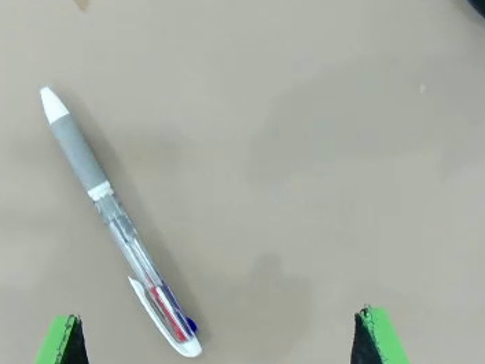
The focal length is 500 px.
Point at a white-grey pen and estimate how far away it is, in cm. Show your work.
Location: (150, 286)
Endpoints: (41, 98), (192, 356)
Size in pixels = sqrt((192 - 41)^2 + (356 - 98)^2) = 299 px
True size ≈ 13.9 cm
Distance from the camera = focal length * true size / size in pixels = 500 * 13.9 / 299 = 23.2 cm
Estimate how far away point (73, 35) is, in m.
0.217
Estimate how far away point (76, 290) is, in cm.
23.0
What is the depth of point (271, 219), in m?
0.230
